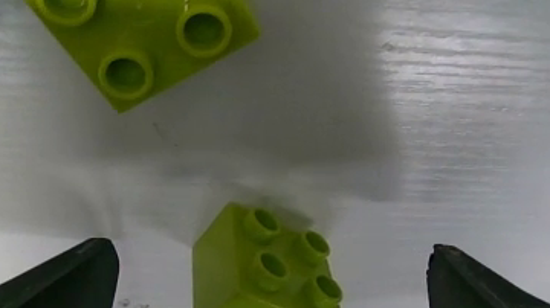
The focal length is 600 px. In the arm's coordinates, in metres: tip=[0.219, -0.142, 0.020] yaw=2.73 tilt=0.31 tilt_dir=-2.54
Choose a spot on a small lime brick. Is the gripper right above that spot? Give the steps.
Small lime brick: pixel (266, 290)
Spot straight below the gripper: (264, 255)
Offset right in the picture ≈ -0.002 m
Offset up in the picture ≈ 0.004 m
Picture right, in the arm's axes = (cos(yaw), sin(yaw)) = (cos(2.73), sin(2.73)) = (-0.916, 0.400)
Picture up, in the arm's axes = (-sin(yaw), cos(yaw)) = (-0.400, -0.916)
Move = offset right × picture right + offset up × picture up = -0.002 × (-0.916, 0.400) + 0.004 × (-0.400, -0.916) = (0.000, -0.004) m
Target = tip + move = (0.219, -0.142) + (0.000, -0.004) = (0.219, -0.146) m
Distance to move = √(0.000² + (-0.004)²) = 0.004 m
Lined up (within 0.02 m)? 0.004 < 0.02, so yes
